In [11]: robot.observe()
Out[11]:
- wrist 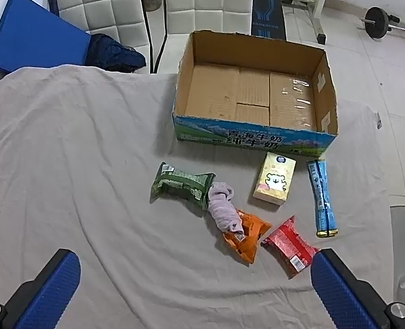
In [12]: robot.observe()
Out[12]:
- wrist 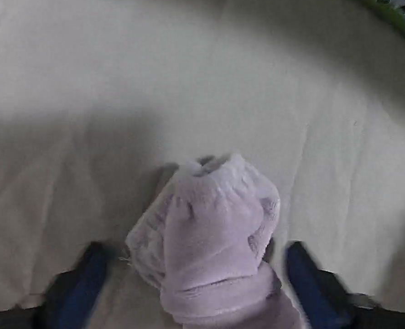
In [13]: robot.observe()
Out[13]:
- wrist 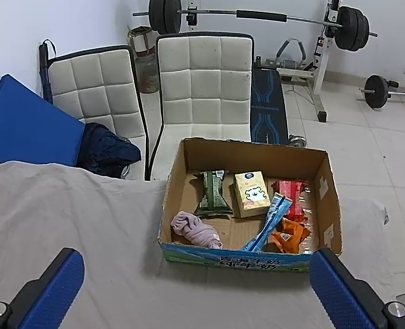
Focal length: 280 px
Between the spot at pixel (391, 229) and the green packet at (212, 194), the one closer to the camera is the green packet at (212, 194).
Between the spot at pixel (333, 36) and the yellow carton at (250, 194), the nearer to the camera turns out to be the yellow carton at (250, 194).
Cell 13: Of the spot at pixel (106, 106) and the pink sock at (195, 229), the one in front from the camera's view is the pink sock at (195, 229).
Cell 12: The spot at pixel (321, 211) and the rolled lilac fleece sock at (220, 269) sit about 0.077 m from each other.
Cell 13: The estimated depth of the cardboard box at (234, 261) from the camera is 0.486 m.
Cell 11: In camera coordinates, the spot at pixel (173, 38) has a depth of 1.201 m.
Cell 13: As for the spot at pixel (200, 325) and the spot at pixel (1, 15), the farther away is the spot at pixel (1, 15).
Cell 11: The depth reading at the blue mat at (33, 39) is 0.779 m.
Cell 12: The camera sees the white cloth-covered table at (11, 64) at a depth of 0.110 m.
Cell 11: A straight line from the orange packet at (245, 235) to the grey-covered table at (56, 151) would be 0.465 m long.
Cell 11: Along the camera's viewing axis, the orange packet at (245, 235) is 0.484 m out.
